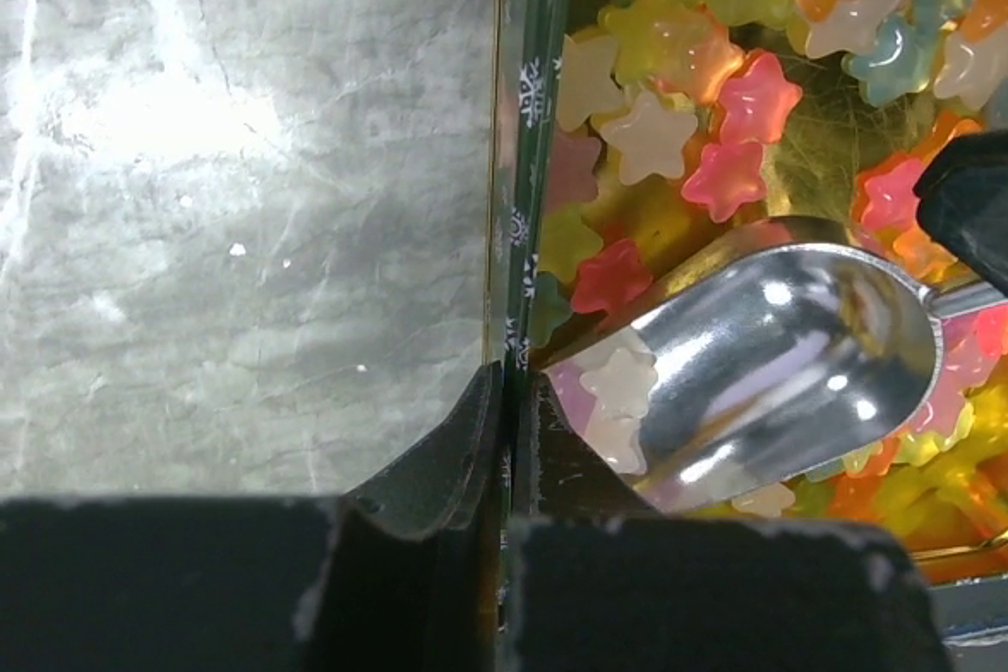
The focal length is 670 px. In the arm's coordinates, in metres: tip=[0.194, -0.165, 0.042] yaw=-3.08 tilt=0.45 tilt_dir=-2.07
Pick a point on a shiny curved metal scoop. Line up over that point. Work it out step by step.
Shiny curved metal scoop: at (786, 348)
Where the gripper would land: (492, 307)
Offset right in the picture ≈ 0.074 m
Offset up in the picture ≈ -0.008 m
Picture right, in the arm's axes = (cos(yaw), sin(yaw)) = (cos(-3.08), sin(-3.08)) = (-0.998, -0.062)
Picture up, in the arm's axes = (-sin(yaw), cos(yaw)) = (0.062, -0.998)
Move = offset right × picture right + offset up × picture up = 0.074 × (-0.998, -0.062) + (-0.008) × (0.062, -0.998) = (-0.074, 0.003) m
New position = tip + move = (0.194, -0.165) + (-0.074, 0.003) = (0.120, -0.162) m
Length of the move = √((-0.074)² + 0.003²) = 0.074 m
Lined up already (within 0.02 m)? 0.074 ≥ 0.02, so no
